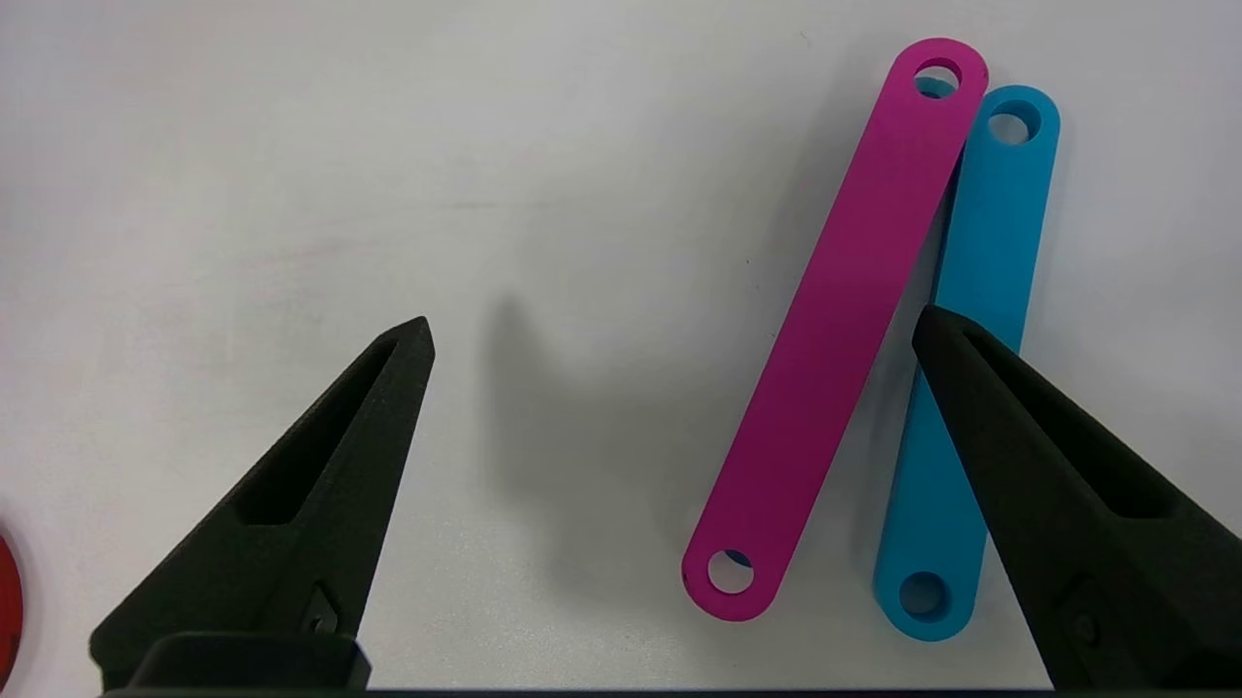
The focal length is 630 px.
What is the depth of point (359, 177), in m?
0.173
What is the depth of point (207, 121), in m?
0.186
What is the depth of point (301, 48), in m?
0.183
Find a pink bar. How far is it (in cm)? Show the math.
Pixel: (752, 522)
Opposite edges: (713, 615), (954, 41)
Size in pixels = sqrt((954 - 713)**2 + (615 - 41)**2) = 623 px
Physical size ~ 13.0 cm
Depth = focal length * physical size / size in pixels = 630 * 13.0 / 623 = 13.1 cm
